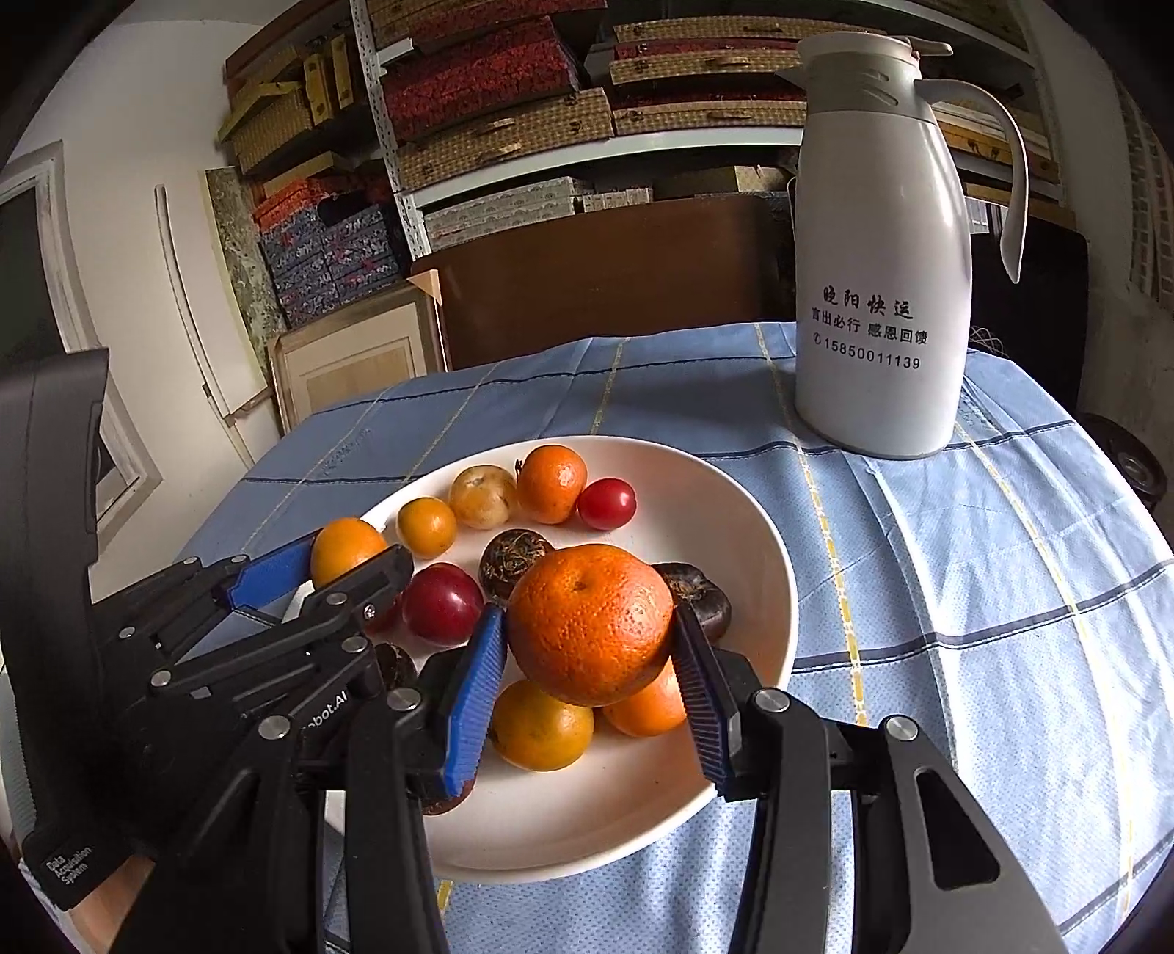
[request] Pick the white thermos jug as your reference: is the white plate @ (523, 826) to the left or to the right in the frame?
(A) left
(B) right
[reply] A
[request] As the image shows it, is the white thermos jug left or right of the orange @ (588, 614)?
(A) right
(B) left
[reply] A
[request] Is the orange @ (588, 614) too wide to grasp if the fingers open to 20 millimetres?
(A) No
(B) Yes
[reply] B
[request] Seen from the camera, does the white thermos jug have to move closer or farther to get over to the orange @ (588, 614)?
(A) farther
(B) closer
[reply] B
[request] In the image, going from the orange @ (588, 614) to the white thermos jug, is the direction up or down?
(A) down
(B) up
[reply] B
